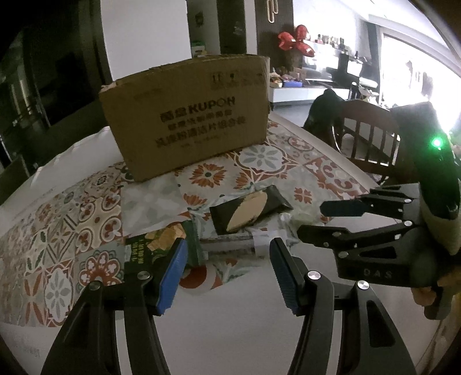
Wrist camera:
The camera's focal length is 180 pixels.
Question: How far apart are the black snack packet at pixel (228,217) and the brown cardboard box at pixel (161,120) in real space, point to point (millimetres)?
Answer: approx. 145 millimeters

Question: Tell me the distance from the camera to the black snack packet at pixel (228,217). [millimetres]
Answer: approx. 186 millimeters

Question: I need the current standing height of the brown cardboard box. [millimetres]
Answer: approx. 149 millimeters

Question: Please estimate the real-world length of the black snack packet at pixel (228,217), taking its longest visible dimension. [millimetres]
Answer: approx. 87 millimeters

